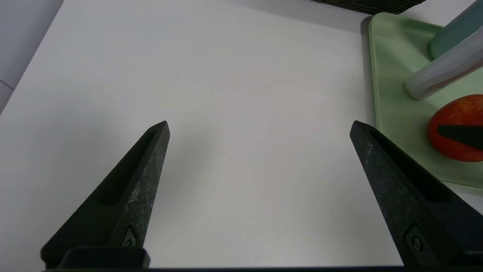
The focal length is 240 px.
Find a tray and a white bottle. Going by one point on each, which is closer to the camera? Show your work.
Tray: pixel (401, 35), depth: about 39.1 cm
White bottle: pixel (462, 59), depth: about 27.7 cm
Depths: 27.7 < 39.1
Closer to the camera: white bottle
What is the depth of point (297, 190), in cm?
27.5
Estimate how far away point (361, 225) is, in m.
0.272
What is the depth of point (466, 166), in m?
0.320
